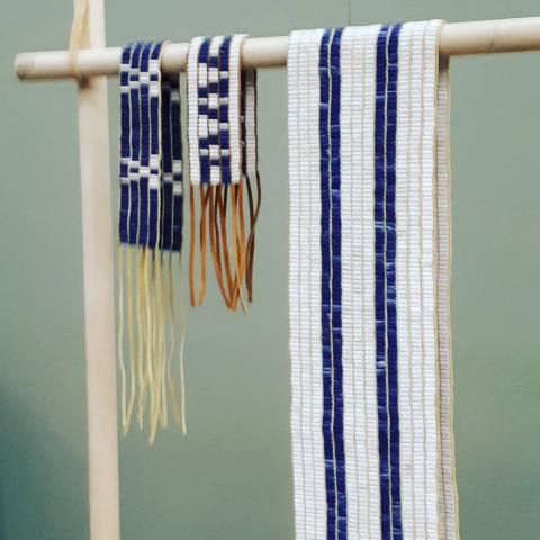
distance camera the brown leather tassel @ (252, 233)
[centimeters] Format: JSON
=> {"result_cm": 99}
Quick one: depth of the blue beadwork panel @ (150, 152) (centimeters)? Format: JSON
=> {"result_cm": 100}
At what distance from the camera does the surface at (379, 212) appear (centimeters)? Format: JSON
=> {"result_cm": 94}
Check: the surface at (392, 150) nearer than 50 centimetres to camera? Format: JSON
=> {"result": false}
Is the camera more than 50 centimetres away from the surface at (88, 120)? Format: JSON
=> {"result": true}
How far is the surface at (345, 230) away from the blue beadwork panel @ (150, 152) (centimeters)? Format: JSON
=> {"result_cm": 18}
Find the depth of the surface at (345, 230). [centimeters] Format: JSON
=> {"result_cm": 95}
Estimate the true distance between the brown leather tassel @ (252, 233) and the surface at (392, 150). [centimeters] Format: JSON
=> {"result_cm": 14}
